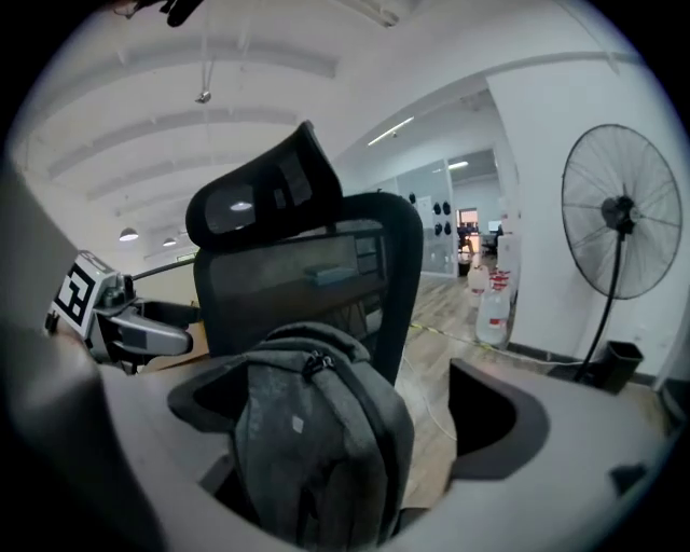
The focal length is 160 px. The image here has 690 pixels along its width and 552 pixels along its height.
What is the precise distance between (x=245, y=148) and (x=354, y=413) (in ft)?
16.409

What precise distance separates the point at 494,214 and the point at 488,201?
1.592 feet

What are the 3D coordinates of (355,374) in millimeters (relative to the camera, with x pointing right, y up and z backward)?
(8, -88, -136)

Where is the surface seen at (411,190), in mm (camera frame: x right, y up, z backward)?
(1416, 1942, -3195)

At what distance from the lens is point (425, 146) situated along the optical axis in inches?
86.05

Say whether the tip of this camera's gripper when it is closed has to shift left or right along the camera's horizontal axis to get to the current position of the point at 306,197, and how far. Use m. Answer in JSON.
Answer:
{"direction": "left", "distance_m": 0.052}

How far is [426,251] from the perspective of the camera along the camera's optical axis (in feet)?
11.087

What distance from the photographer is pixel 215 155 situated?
275.3cm

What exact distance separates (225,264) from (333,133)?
2660 mm

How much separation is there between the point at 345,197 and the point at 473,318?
1.983 m

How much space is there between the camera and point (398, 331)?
0.201 meters

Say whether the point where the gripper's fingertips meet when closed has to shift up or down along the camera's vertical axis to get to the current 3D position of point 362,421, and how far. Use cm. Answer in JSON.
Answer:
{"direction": "down", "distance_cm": 6.0}

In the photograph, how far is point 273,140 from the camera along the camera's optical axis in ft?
9.848

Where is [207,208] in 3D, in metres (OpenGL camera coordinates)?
(-0.292, 0.147, -0.265)

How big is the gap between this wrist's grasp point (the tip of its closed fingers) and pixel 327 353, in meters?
0.062

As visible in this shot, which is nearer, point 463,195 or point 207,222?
point 207,222

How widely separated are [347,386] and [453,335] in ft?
5.303

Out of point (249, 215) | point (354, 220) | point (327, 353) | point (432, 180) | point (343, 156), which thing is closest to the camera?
point (327, 353)

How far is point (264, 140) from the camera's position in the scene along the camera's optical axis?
114.90 inches

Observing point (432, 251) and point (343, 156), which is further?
point (432, 251)

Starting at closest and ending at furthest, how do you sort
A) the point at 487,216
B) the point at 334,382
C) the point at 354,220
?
the point at 334,382, the point at 354,220, the point at 487,216

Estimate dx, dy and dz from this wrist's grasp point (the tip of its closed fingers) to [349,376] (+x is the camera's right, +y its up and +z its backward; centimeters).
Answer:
(1.0, -3.7, -2.9)

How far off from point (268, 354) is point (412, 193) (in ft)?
12.834

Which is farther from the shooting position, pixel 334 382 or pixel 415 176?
pixel 415 176

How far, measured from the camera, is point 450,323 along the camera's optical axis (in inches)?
59.61

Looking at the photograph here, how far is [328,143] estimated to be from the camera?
2.103 meters

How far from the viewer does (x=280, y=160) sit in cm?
20.4
